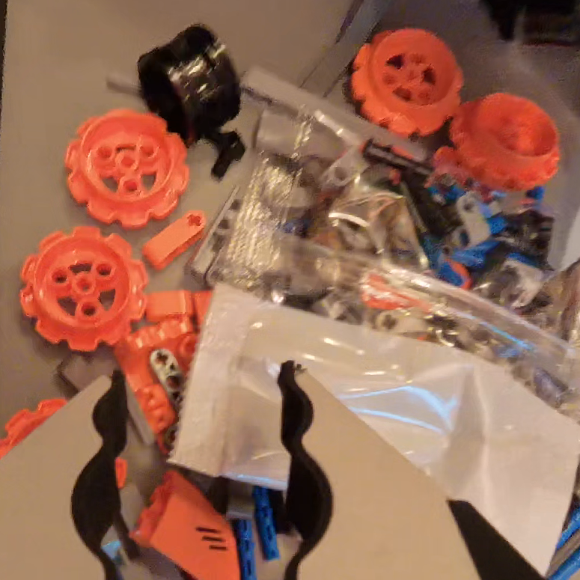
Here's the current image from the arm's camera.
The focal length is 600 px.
How much depth separates the point at 117,119 from the point at 369,41, in centimeters? Roughly is fine. Just the number.

4

Depth to the point at 444,36, please. [centimeters] Roughly is fine. Just the number.

27

Would the point at 264,129 be more than 54 centimeters from the camera in this shot? Reply YES or NO.

NO

The point at 369,41 is how far from the point at 444,36, in centimeters? Roughly is fine. Just the number.

3

Distance, the point at 117,119 to the point at 264,129, in centimeters? Roughly is fine. Just the number.

5

